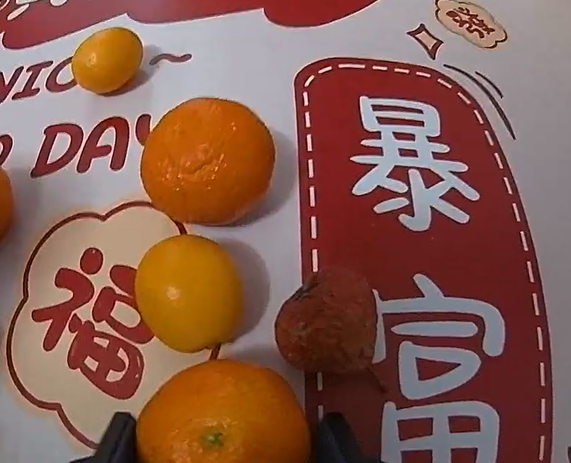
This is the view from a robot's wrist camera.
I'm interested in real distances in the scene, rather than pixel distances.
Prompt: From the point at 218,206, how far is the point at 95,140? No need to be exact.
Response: approx. 85 millimetres

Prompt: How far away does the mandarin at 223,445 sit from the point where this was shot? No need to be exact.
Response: approx. 85 millimetres

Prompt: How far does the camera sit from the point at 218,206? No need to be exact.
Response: approx. 129 millimetres

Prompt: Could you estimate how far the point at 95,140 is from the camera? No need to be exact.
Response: approx. 174 millimetres

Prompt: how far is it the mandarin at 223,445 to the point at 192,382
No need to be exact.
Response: approx. 19 millimetres

